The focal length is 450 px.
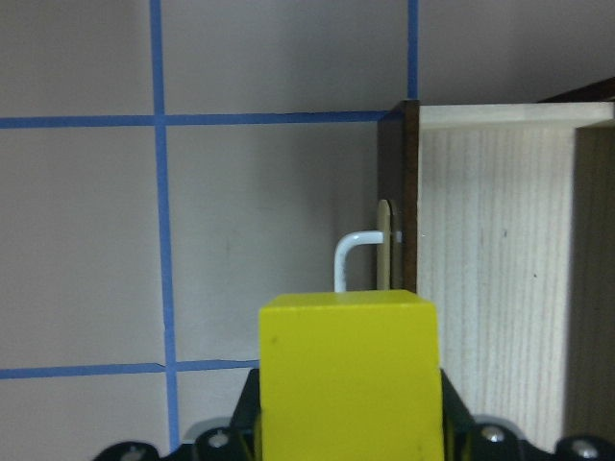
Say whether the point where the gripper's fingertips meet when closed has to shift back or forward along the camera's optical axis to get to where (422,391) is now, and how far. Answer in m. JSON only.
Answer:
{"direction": "back", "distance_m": 0.032}

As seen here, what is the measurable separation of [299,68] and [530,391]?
0.338 meters

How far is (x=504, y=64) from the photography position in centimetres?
43.6

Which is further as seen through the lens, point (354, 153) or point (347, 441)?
point (354, 153)

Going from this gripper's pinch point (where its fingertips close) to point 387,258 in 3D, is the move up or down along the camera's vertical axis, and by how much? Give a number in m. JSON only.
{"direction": "up", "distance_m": 0.041}

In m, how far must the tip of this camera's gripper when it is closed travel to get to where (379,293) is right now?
0.038

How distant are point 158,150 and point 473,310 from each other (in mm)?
309

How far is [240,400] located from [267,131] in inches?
12.91

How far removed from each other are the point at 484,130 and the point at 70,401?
445mm

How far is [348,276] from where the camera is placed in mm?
445

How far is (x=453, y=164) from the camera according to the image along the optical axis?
313 mm

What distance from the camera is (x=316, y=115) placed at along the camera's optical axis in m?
0.427

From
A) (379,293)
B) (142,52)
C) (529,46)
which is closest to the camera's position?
(379,293)

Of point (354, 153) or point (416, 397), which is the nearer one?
point (416, 397)

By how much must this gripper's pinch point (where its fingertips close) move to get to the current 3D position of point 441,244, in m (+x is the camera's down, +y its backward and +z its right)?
(-0.049, -0.158, 0.081)

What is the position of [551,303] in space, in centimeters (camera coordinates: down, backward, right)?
(5.3, -32.8, 17.7)

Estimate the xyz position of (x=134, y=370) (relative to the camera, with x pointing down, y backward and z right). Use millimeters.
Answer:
(135, -436, -172)

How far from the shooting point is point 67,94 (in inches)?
16.06

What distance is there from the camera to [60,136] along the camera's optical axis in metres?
0.411

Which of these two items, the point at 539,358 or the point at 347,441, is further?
the point at 539,358

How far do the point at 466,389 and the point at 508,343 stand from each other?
46mm

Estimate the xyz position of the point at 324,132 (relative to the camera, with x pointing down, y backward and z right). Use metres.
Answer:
(-0.097, -0.429, 0.014)

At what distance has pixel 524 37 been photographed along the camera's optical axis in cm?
43.5

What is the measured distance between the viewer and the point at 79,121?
41.1cm

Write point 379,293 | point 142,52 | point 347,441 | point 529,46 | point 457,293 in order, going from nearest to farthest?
point 347,441, point 379,293, point 457,293, point 142,52, point 529,46

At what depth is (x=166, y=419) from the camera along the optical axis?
0.443 m

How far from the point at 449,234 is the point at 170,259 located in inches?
10.22
